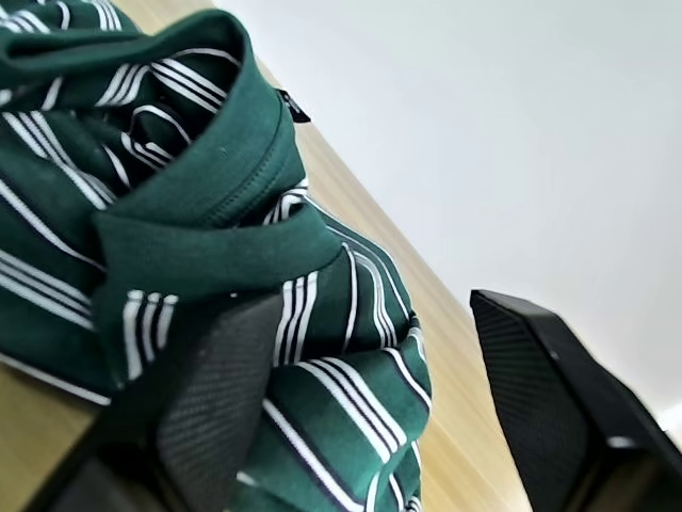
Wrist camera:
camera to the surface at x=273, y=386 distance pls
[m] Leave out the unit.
0.094
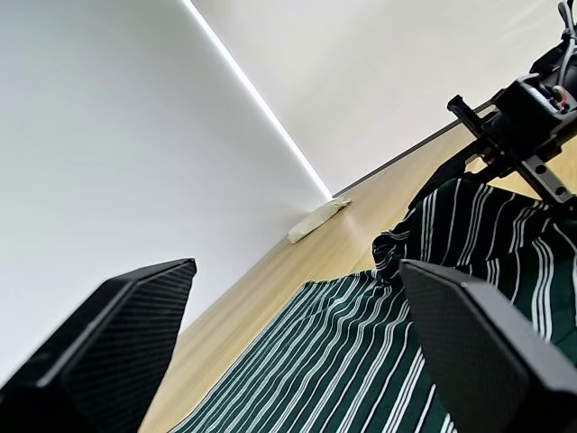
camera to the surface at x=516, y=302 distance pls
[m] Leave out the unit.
0.203
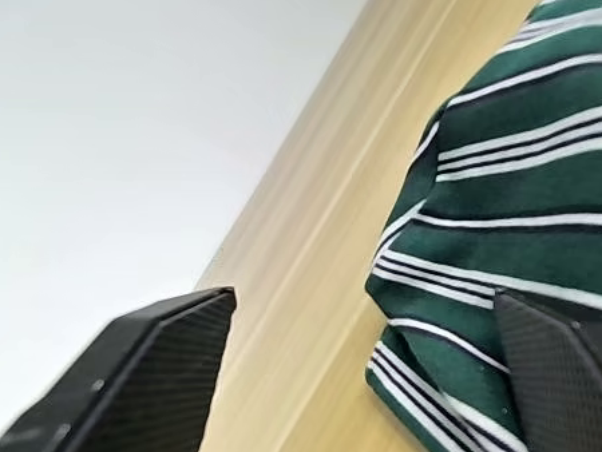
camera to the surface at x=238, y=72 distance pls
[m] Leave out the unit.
0.570
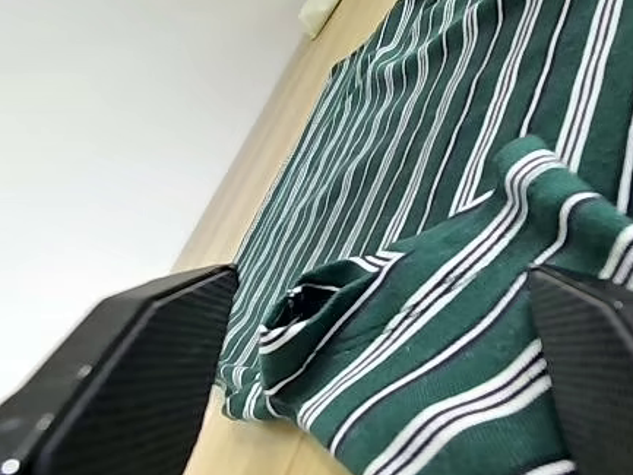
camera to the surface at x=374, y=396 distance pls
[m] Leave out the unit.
0.132
